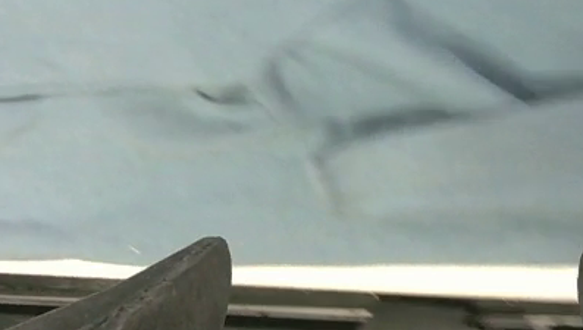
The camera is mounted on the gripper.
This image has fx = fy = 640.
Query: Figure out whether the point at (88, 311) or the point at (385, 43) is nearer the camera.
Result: the point at (88, 311)
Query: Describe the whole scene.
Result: A pale blue-grey, wrinkled cloth fills most of the view. Below it runs a bright, pale strip with darker, blurry bars beneath. A dark grey gripper finger reaches in from the bottom left, and a bit of another dark shape shows at the right edge.
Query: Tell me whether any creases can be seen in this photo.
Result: Yes, there are creases visible in the photo.
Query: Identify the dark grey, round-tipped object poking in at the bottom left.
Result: A gripper finger
